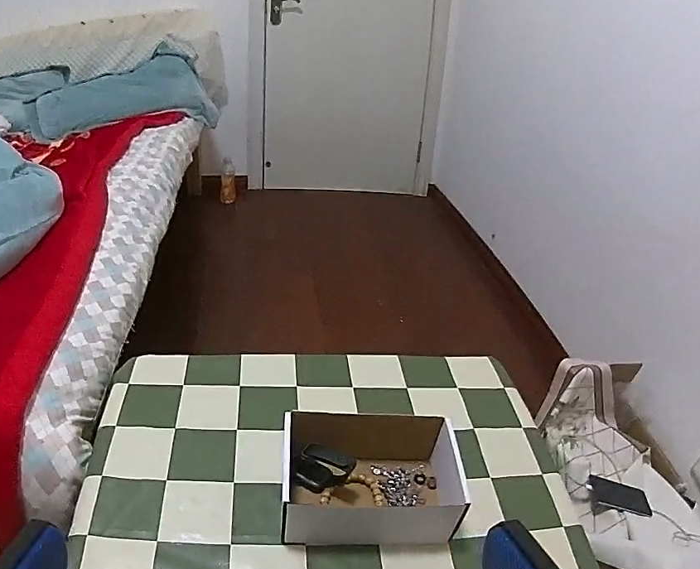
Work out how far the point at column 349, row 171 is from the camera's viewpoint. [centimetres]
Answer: Roughly 260 cm.
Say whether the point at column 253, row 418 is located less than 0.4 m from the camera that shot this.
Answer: no
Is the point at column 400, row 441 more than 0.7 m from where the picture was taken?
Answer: no
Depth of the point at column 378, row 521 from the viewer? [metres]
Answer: 0.45 m, roughly.
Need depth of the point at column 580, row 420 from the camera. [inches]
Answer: Somewhere near 40 in.
